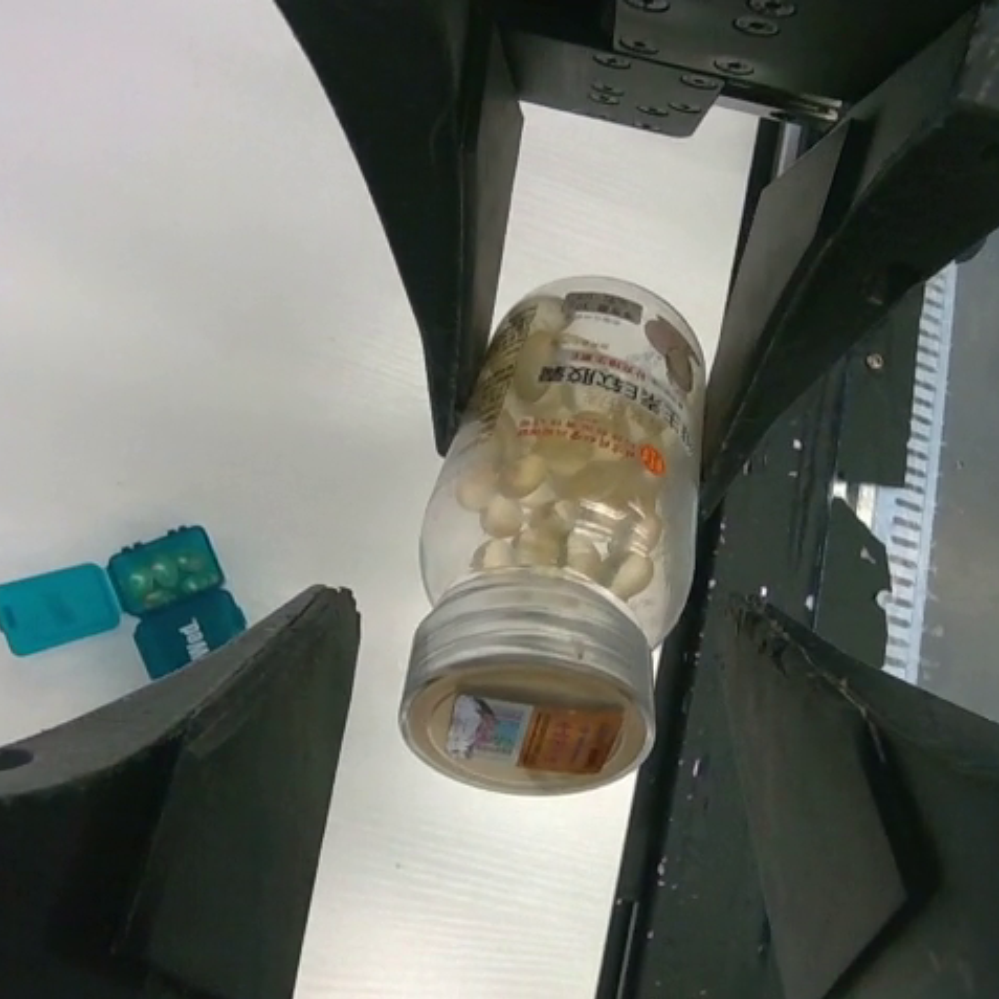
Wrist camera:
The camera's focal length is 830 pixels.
Distance from the fingertips to the vial: 2 centimeters.
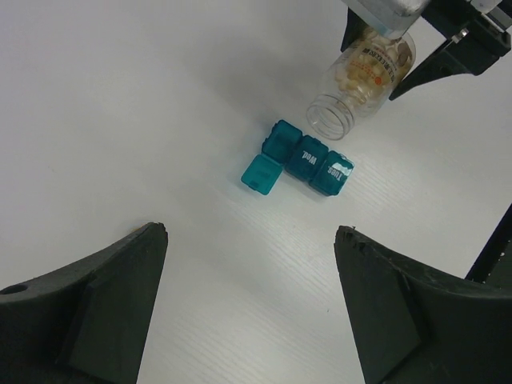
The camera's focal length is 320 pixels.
Distance from the fingertips to the vial: 15 centimeters.
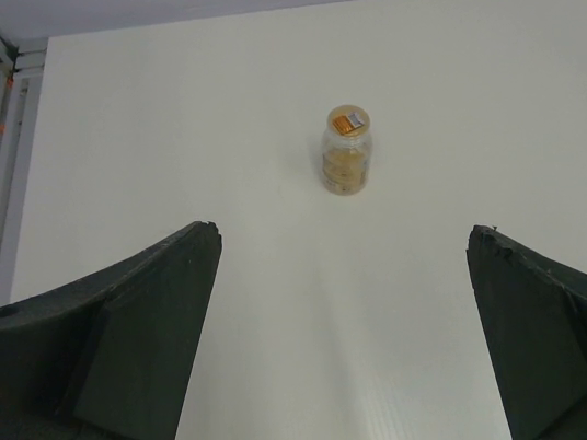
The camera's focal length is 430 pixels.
Distance from the fingertips to the tan cap: 25 centimeters.
